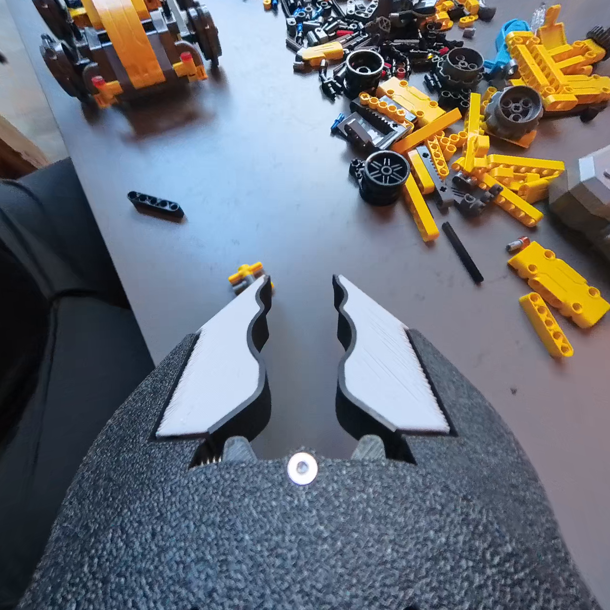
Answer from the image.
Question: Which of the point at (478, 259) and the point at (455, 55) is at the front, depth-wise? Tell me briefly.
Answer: The point at (478, 259) is closest.

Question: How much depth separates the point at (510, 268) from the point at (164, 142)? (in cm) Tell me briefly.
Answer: The point at (164, 142) is 3.6 centimetres farther back.

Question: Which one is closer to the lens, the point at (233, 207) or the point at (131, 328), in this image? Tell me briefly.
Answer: The point at (233, 207) is closer.

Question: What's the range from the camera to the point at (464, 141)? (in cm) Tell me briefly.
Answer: 19.9 centimetres, roughly.

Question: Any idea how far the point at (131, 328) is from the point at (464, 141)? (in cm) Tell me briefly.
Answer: That's roughly 37.1 centimetres.

